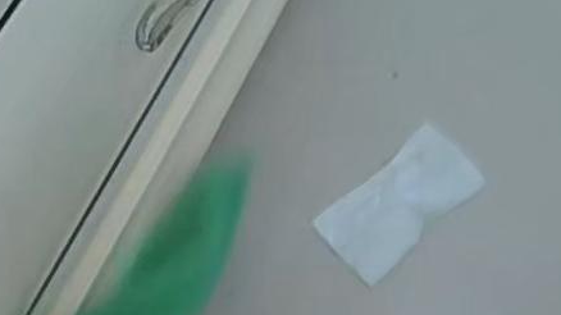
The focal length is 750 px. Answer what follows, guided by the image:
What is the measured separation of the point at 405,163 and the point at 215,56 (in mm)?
171

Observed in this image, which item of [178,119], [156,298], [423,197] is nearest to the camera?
[156,298]

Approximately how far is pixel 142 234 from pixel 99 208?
0.038 metres

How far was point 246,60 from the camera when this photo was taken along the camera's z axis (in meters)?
0.519

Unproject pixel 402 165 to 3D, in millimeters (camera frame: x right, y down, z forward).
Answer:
(92, 6, 565)

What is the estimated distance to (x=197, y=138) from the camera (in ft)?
1.613

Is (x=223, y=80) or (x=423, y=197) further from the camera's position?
(x=423, y=197)

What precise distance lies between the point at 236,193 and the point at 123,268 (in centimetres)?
8.1

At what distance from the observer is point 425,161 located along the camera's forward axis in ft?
1.852

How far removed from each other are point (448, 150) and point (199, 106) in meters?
0.199

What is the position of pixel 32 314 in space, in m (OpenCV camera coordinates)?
(-0.134, 0.085, 0.407)

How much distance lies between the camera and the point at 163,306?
1.391ft

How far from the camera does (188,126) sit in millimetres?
481

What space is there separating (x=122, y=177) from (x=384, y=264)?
20.3 cm

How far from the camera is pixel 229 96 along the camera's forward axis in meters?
0.511

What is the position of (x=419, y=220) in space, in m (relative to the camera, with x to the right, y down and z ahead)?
(0.101, 0.046, 0.543)

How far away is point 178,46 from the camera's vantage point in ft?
1.475

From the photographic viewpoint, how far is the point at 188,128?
0.482 meters

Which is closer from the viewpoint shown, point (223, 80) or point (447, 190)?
point (223, 80)

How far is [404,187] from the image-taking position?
0.557 metres

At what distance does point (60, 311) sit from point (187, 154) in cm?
12.4

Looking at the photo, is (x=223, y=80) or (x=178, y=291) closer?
(x=178, y=291)

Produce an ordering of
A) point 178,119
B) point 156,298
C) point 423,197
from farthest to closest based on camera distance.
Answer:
point 423,197
point 178,119
point 156,298
